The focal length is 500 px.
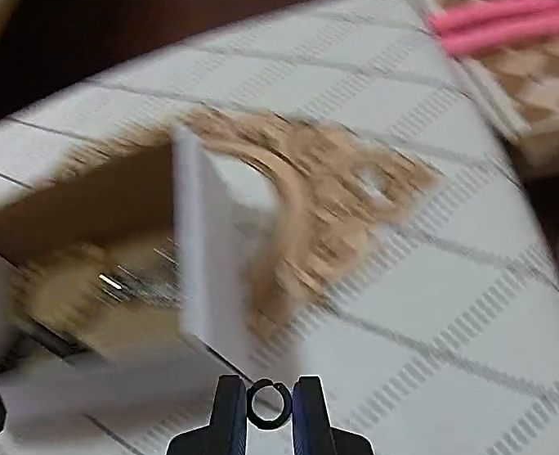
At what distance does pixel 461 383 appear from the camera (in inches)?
8.52

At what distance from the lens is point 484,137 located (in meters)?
0.285

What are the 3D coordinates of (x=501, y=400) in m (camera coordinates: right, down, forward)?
(0.103, 0.078, 0.206)

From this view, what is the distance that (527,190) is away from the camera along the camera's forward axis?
2.267ft

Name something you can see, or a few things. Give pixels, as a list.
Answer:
- small dark ring [268,403]

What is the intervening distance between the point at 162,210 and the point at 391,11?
0.238 m

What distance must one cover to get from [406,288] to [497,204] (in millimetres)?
71

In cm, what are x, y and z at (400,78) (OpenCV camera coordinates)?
(8.3, -10.2, 32.8)

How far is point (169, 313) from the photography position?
278 mm

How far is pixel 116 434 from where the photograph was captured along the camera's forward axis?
249 millimetres

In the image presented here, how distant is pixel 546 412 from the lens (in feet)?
0.644

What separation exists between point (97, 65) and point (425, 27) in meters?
1.172

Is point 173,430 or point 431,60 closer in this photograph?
point 173,430

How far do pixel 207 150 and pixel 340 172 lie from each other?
0.098 meters

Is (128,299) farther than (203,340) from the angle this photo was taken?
Yes

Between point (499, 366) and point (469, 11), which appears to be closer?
point (499, 366)

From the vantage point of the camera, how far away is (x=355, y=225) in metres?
0.277

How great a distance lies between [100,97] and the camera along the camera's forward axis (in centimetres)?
41.7
